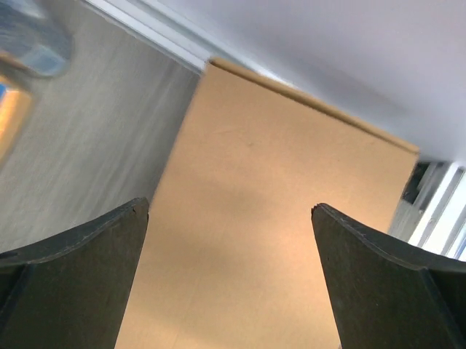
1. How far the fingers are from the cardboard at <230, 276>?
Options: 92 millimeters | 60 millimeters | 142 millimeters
92 millimeters
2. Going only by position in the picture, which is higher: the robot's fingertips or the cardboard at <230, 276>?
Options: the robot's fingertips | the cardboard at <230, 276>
the robot's fingertips
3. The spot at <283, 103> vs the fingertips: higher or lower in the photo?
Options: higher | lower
higher
